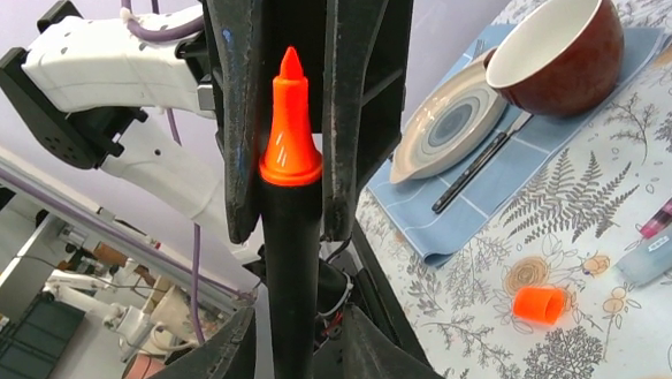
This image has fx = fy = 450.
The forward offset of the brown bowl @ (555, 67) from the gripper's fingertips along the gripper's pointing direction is 11.3 inches.
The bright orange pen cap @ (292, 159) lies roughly 2.5 inches from the fingertips.
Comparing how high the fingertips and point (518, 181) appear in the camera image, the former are lower.
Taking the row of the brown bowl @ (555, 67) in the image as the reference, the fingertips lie below it.
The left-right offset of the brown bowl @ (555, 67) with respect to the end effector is 8.4 inches to the right.
